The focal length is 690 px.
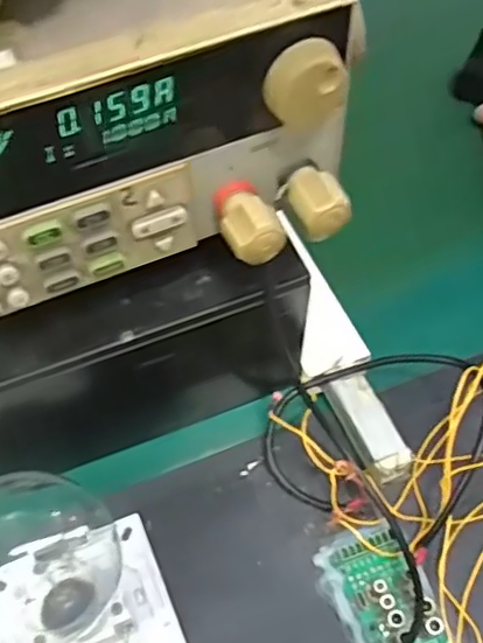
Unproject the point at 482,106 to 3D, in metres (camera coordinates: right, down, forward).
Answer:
(0.174, -0.149, 0.537)

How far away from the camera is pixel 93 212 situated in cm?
28.1

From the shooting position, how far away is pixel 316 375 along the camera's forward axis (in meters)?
0.405

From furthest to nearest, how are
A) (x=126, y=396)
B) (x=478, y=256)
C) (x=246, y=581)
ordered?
(x=478, y=256) → (x=126, y=396) → (x=246, y=581)

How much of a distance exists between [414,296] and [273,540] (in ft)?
0.861

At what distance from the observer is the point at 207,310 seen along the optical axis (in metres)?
0.329

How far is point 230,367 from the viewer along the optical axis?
1.354ft

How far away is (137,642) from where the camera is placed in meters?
0.330

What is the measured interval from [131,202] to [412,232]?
319mm

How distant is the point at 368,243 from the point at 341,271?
31 millimetres

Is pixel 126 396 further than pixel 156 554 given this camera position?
Yes

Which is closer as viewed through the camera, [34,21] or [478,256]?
[34,21]

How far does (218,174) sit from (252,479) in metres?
0.170

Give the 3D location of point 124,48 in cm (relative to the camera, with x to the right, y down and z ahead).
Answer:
(-3.8, -8.6, 25.1)

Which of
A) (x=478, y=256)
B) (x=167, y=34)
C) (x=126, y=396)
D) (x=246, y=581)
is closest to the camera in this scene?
(x=167, y=34)

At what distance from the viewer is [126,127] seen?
0.275 metres

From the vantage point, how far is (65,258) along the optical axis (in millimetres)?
289

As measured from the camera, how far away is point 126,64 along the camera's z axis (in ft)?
0.818

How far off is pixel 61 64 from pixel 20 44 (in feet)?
0.056

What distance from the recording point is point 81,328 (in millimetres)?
318

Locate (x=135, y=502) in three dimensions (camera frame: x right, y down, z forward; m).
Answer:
(-0.058, 0.100, 0.373)

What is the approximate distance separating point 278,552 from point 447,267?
0.897 ft

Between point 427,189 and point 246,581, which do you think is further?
point 427,189
